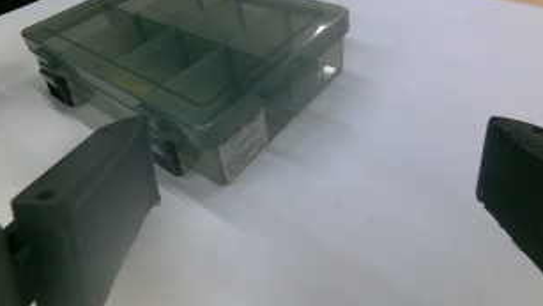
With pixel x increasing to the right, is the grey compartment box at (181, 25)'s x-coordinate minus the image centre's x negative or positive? Negative.
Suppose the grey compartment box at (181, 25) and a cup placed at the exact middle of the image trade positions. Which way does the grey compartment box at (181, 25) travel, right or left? Right.
